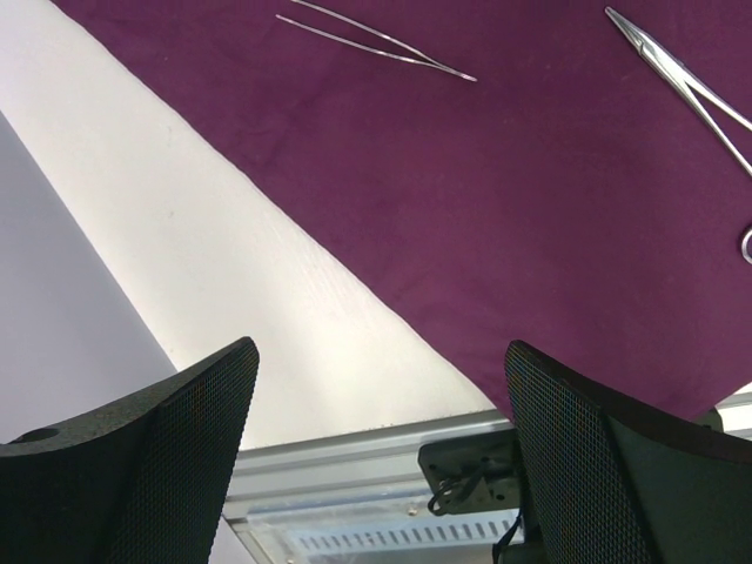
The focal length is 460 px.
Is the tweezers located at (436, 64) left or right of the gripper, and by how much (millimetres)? right: 26 mm
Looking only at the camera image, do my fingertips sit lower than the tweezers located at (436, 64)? yes
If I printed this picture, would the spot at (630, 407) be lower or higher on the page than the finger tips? lower
